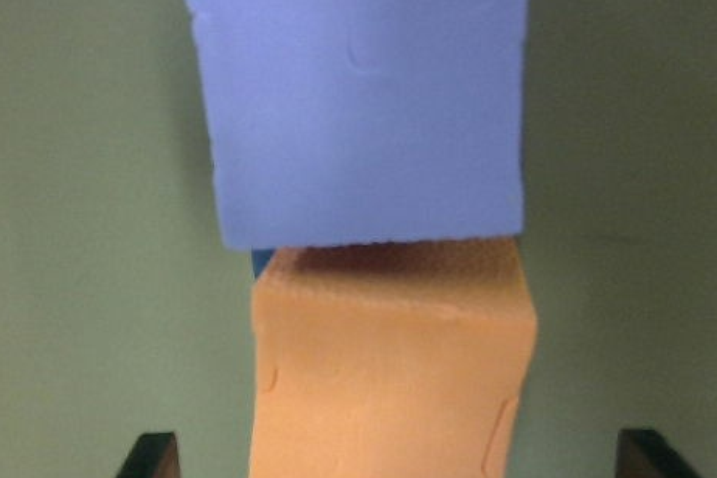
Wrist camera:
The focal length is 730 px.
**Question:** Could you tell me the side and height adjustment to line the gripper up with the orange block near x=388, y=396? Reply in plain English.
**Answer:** The planar move that aligns the end effector with the orange block near x=388, y=396 is 0.2 centimetres to the left and 1.1 centimetres up.

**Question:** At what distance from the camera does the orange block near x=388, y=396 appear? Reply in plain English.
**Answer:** The orange block near x=388, y=396 appears at a camera distance of 15.6 centimetres.

